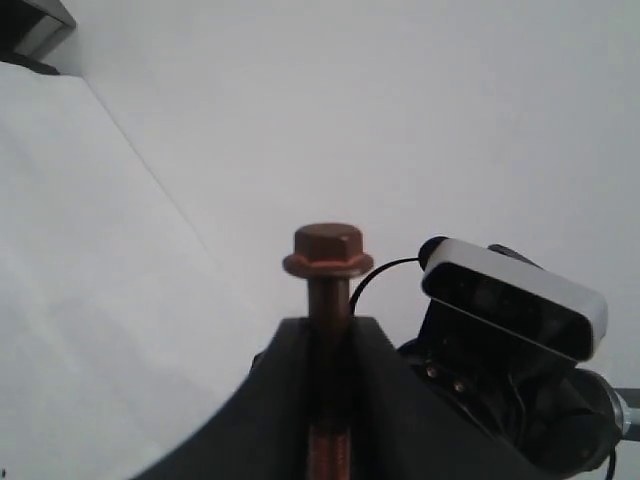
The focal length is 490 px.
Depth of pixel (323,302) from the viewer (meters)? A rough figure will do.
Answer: 0.10
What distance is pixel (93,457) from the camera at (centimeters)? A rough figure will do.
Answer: 33
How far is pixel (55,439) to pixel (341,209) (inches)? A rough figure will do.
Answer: 18
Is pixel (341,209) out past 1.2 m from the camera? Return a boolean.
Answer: False
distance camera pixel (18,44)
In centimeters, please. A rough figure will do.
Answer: 68
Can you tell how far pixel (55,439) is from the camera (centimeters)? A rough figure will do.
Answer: 32
